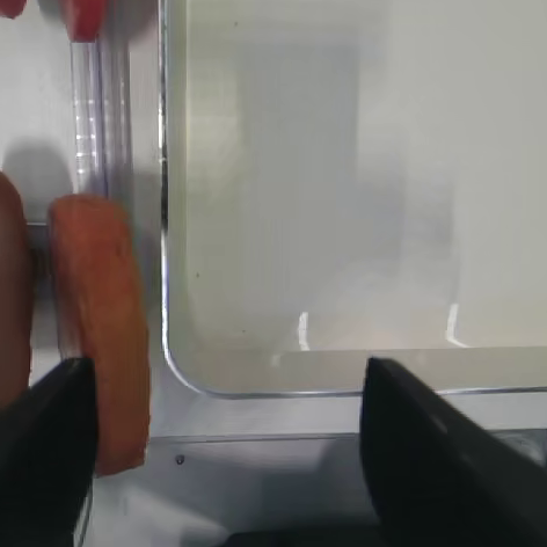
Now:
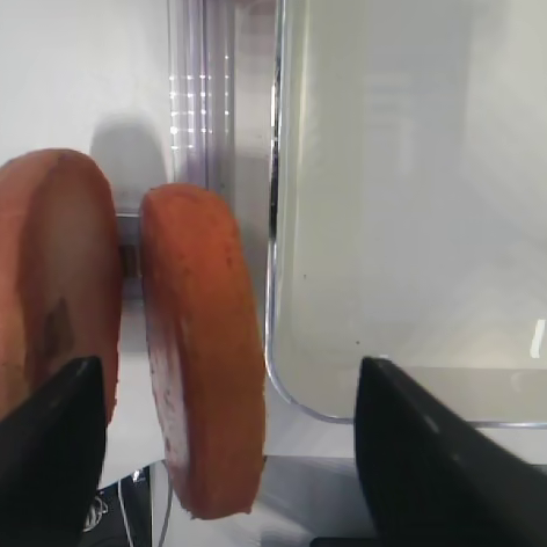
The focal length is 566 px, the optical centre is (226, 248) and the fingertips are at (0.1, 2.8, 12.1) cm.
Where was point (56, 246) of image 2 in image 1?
out of view
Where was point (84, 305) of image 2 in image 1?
out of view
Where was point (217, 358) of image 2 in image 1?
[111, 327]
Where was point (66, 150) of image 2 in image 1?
out of view
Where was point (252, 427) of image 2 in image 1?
[138, 381]
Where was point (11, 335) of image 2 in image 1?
out of view
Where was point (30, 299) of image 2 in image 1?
out of view
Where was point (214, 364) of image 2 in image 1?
[108, 331]
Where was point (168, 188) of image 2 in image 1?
[71, 197]
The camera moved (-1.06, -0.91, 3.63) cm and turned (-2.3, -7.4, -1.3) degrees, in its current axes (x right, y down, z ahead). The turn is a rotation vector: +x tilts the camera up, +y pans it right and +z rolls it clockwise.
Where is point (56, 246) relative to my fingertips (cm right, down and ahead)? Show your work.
Match in image 1: out of view, so can't triangulate
Estimated depth ≈ 13.8 cm
Right of the camera = (x − centre x) × depth ÷ focal length = (56 − 226) × 13.8 ÷ 566 = -4.1 cm
Down from the camera = (y − centre y) × depth ÷ focal length = (246 − 248) × 13.8 ÷ 566 = 0.0 cm
From the fingertips = (right, down, depth) − fingertips = (-4.1, 0.0, 13.8) − (0.1, 2.8, 12.1) = (-4.2, -2.8, 1.7) cm
If I closed now, would that point be between the fingertips? no
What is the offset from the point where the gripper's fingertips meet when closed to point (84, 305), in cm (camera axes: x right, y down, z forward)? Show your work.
Match in image 1: out of view, so can't triangulate
Estimated depth ≈ 15.7 cm
Right of the camera = (x − centre x) × depth ÷ focal length = (84 − 226) × 15.7 ÷ 566 = -3.9 cm
Down from the camera = (y − centre y) × depth ÷ focal length = (305 − 248) × 15.7 ÷ 566 = 1.6 cm
From the fingertips = (right, down, depth) − fingertips = (-3.9, 1.6, 15.7) − (0.1, 2.8, 12.1) = (-4.0, -1.2, 3.6) cm
If I closed now, would that point be between the fingertips? no
